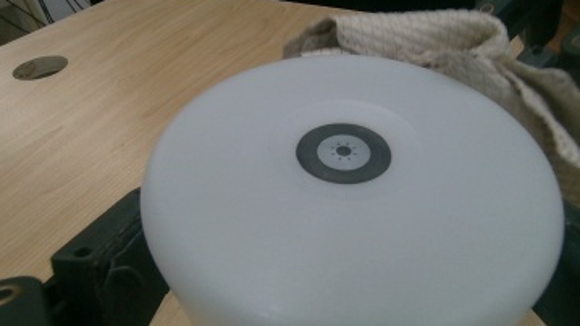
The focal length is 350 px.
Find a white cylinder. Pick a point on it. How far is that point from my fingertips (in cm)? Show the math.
Where the fingertips would meet: at (325, 199), depth ≈ 11.4 cm
White cylinder: at (348, 217), depth ≈ 5.7 cm
Ahead = object depth - fingertip depth = 5.7 - 11.4 = -5.7 cm
Right of the fingertips ≈ -0.1 cm
Down from the fingertips ≈ -0.1 cm
Distance = √(ahead² + right² + down²) = √((-5.7)² + (-0.1)² + (-0.1)²) = 5.7 cm
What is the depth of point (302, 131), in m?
0.072
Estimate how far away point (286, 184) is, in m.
0.062
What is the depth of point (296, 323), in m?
0.046
